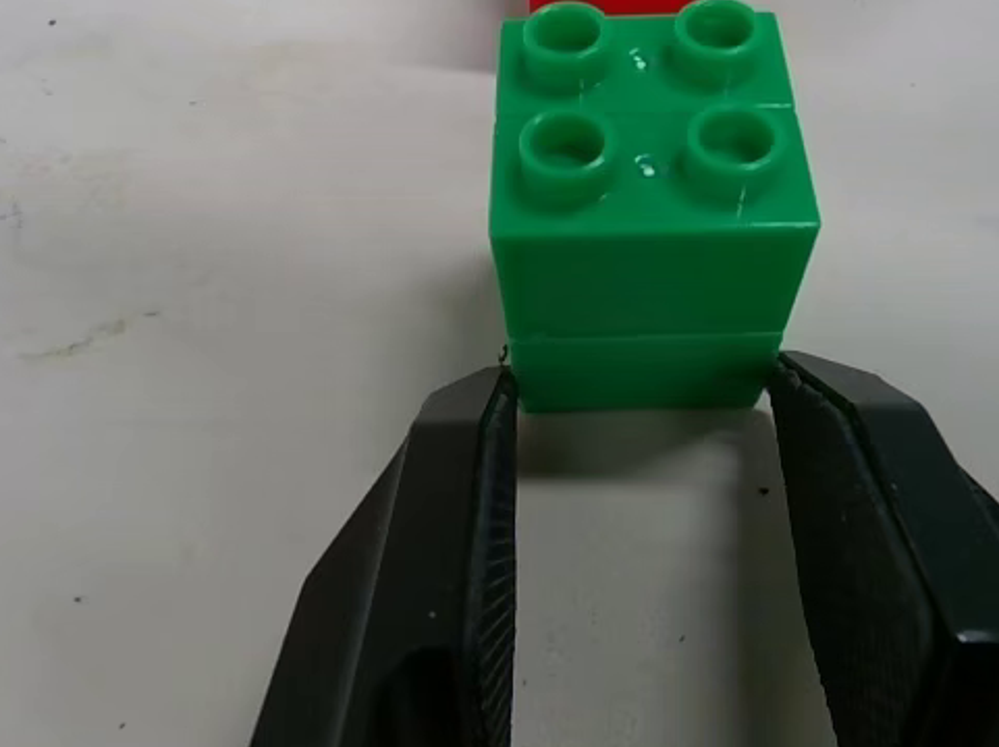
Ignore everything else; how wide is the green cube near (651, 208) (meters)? 0.034 meters
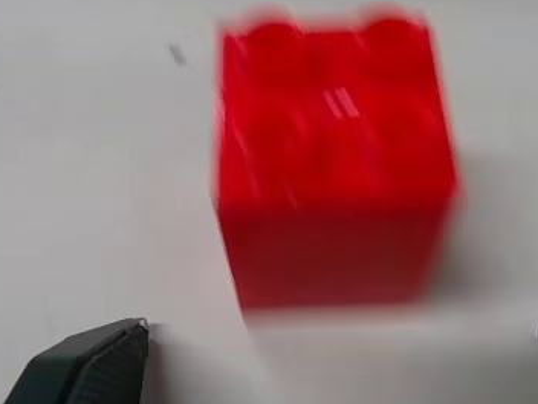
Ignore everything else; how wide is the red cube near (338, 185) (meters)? 0.030 meters
